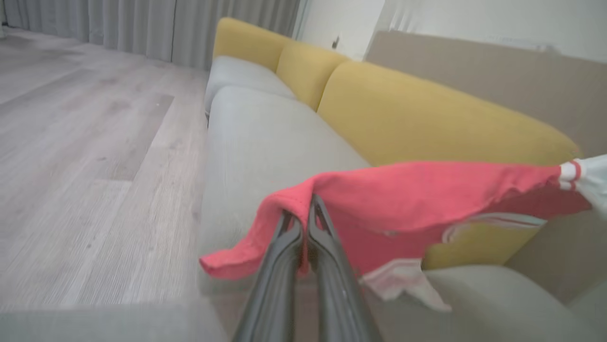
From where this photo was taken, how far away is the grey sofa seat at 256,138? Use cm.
about 73.5 cm
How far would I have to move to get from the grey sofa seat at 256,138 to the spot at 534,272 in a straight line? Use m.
about 0.973 m
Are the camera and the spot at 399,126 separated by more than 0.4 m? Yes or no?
yes
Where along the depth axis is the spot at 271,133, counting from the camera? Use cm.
about 80.2 cm
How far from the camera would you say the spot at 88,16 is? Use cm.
about 235.8 cm
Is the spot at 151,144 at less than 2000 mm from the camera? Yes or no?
yes
